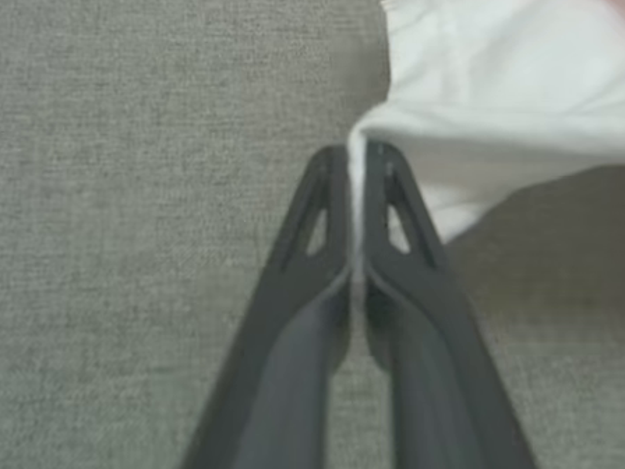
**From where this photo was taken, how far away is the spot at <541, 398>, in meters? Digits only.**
0.156

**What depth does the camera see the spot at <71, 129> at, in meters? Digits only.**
0.175

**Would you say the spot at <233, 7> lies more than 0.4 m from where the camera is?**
nope

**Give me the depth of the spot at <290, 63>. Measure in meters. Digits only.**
0.192

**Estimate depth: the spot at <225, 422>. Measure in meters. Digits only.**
0.066

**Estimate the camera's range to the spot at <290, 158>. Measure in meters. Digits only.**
0.177

